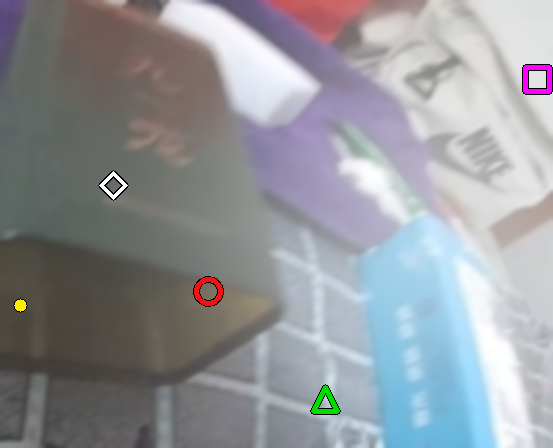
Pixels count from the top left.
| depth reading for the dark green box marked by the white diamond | 10.1 cm |
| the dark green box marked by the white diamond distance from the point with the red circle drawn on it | 3.2 cm |
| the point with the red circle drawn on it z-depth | 10.9 cm |
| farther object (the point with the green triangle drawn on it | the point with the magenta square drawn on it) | the point with the magenta square drawn on it |
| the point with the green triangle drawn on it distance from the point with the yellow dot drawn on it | 14.9 cm |
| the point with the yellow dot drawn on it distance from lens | 9.7 cm |
